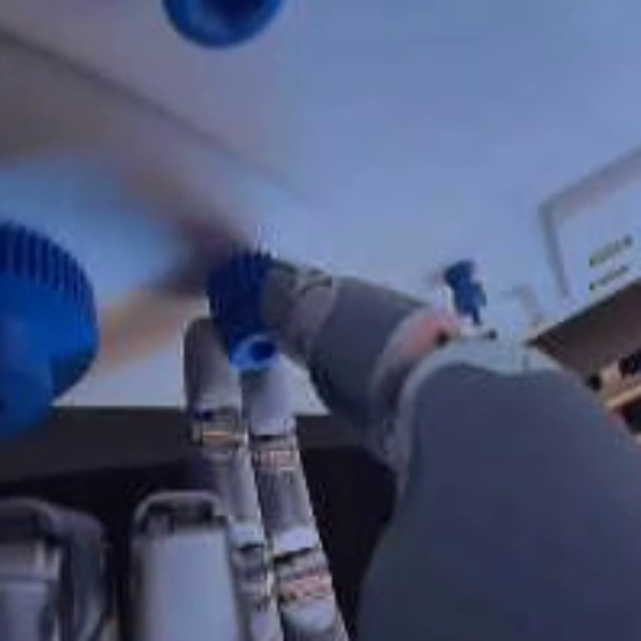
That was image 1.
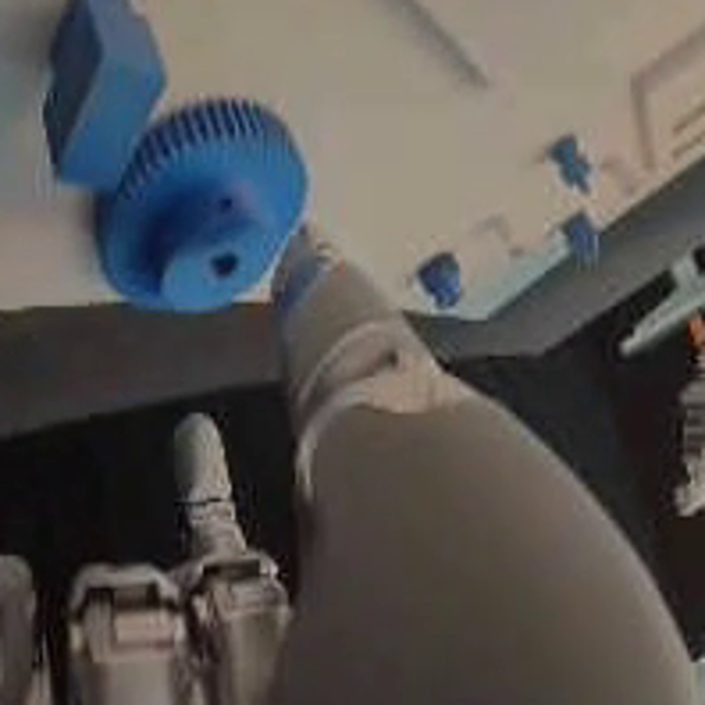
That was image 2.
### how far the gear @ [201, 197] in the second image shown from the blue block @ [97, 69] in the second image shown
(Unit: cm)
5.2 centimeters

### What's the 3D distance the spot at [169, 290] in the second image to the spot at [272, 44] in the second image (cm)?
5.4 centimeters

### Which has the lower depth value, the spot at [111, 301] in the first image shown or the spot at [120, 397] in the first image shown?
the spot at [111, 301] in the first image shown

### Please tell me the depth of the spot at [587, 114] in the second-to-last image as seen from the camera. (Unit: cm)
11.2 centimeters

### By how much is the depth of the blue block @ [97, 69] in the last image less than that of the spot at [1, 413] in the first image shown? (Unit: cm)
3.0 centimeters

